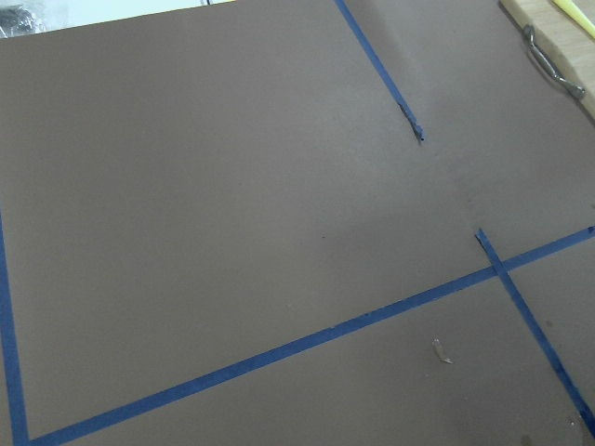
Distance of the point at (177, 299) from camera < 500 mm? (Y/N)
Y.
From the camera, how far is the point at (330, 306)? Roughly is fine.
14 in.
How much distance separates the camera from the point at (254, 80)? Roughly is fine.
18 in.
